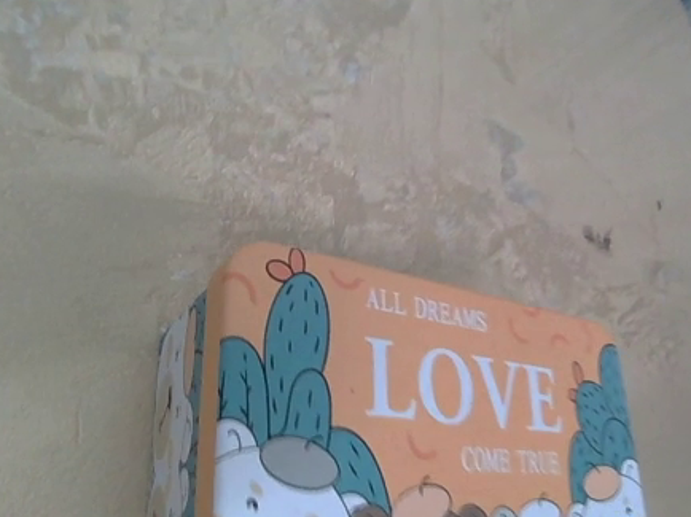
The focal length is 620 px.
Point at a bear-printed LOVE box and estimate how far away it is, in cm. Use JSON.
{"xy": [397, 495], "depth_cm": 18.0}
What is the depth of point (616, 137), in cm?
47.3
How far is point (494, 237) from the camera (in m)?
0.35
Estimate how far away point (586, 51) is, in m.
0.49
